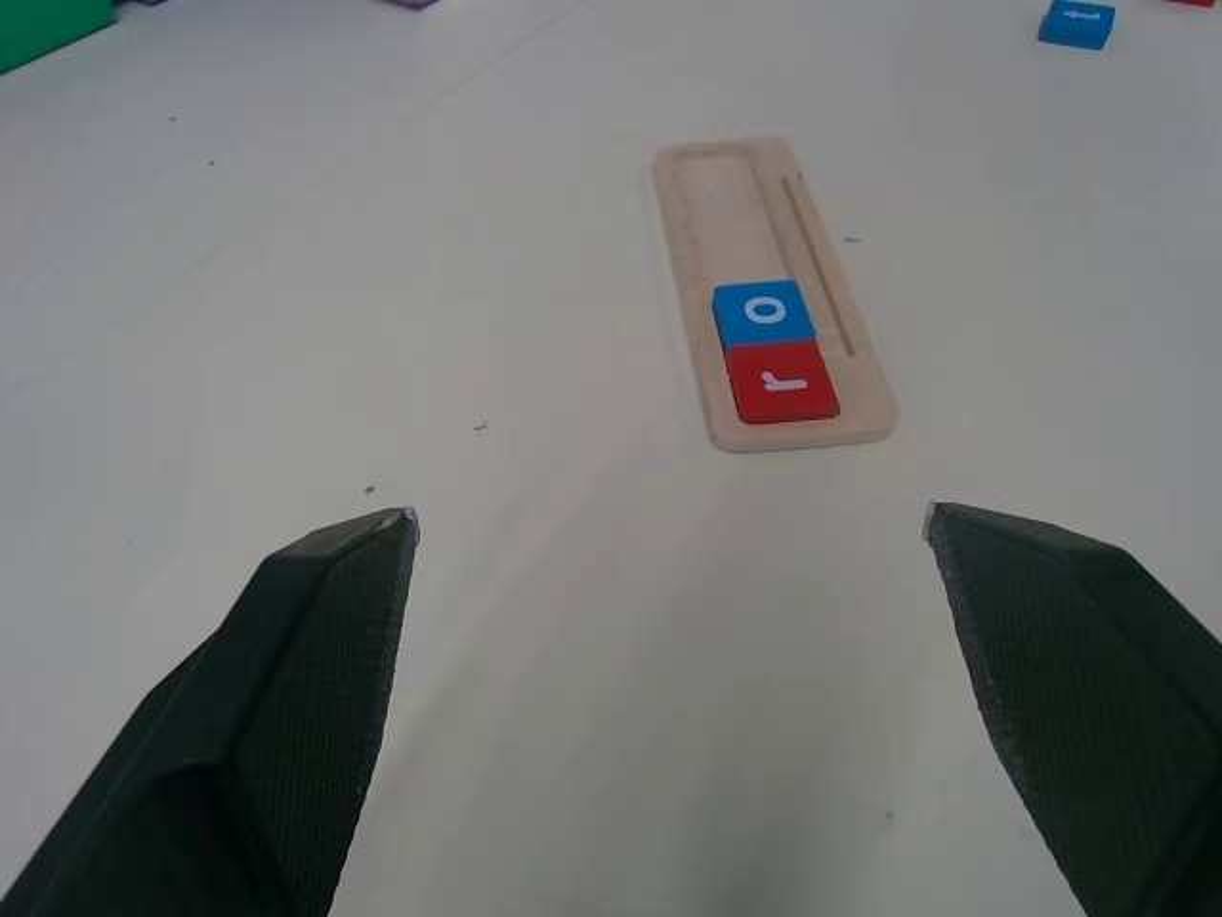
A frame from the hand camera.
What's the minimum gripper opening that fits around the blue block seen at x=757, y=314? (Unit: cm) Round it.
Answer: roughly 3 cm
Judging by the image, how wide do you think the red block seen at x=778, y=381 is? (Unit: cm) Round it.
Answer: roughly 3 cm
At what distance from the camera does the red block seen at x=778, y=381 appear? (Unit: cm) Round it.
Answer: roughly 25 cm
